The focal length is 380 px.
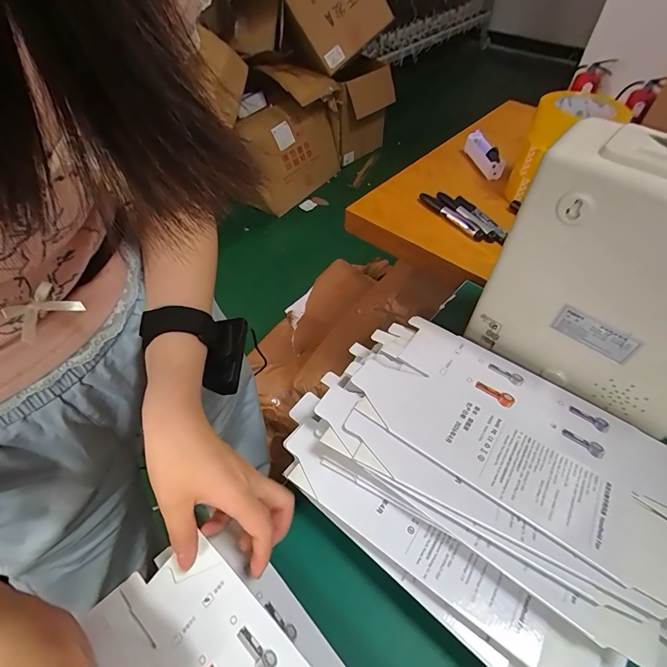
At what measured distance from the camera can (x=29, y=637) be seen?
0.222 metres

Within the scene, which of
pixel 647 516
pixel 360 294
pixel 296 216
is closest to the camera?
pixel 647 516

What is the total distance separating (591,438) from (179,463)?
30.7 cm

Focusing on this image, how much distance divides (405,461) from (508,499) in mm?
72

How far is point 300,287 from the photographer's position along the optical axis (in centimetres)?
180.0

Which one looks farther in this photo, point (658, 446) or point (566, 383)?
point (566, 383)

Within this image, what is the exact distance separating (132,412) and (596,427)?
1.359ft

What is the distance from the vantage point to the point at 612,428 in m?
0.306

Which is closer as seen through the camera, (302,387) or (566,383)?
(566,383)

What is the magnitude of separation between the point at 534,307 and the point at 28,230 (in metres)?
0.364

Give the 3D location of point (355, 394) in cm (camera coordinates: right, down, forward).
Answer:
(1.9, 5.1, 31.6)

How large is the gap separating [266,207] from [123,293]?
1.656m

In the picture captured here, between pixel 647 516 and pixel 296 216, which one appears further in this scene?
pixel 296 216

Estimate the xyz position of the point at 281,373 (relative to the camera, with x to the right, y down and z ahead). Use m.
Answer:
(-0.154, 0.119, 1.122)

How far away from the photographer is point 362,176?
80.07 inches

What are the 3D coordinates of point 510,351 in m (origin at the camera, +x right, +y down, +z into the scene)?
(0.175, 0.017, 0.372)

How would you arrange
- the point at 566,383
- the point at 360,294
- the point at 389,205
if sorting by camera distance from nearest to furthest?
the point at 566,383 → the point at 389,205 → the point at 360,294

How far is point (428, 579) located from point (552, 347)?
218 mm

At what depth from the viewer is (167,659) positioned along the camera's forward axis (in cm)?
25.6

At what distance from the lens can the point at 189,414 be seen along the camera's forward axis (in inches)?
10.73

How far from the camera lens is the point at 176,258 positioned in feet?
1.113

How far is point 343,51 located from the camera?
5.337ft

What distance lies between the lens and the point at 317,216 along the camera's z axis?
190.5 cm
